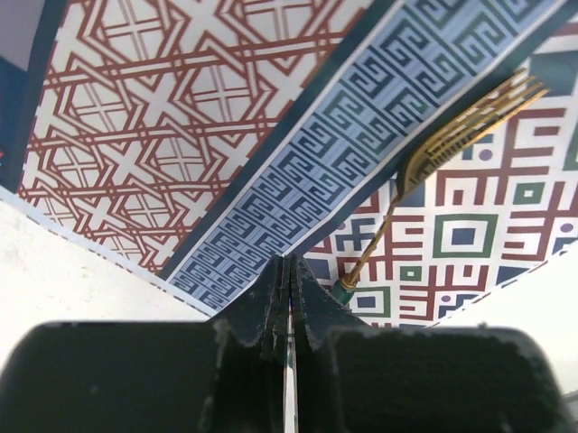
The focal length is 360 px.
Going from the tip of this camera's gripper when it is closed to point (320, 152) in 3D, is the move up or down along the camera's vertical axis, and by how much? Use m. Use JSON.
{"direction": "up", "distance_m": 0.046}

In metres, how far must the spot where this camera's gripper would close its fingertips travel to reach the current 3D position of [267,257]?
0.036

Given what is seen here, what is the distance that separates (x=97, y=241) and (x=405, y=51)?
17.8cm

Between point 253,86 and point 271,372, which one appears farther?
point 253,86

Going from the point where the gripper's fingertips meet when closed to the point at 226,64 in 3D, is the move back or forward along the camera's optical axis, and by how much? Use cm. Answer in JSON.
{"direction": "back", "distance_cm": 2.0}

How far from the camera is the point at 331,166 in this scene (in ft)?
0.482

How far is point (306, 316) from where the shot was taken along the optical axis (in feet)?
0.271

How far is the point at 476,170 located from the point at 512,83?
0.111 feet

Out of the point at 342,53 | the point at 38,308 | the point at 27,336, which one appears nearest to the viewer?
the point at 27,336

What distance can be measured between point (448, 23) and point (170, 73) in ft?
0.323

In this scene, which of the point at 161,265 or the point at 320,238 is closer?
the point at 320,238

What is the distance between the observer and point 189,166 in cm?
15.8

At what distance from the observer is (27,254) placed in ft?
0.700

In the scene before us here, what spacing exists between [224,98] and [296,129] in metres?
0.030

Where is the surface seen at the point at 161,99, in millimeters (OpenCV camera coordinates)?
(-51, -48, 140)

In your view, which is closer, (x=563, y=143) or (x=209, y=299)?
(x=563, y=143)

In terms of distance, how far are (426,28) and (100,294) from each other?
0.228 metres

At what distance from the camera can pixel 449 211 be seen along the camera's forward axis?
151 mm

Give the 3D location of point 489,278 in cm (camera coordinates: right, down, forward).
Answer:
(9.7, 2.8, 17.0)

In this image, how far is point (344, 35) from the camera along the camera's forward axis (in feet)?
0.385

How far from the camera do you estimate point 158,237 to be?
187 mm

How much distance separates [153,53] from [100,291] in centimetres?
15.9

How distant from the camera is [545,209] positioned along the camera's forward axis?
144 millimetres

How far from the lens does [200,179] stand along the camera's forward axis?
0.161m

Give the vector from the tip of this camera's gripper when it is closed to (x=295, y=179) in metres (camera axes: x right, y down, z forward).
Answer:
(0.003, -0.035, 0.003)

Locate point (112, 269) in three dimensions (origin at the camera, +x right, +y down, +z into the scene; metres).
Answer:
(-0.105, 0.029, 0.209)

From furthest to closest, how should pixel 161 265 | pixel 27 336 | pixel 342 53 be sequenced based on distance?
pixel 161 265, pixel 342 53, pixel 27 336
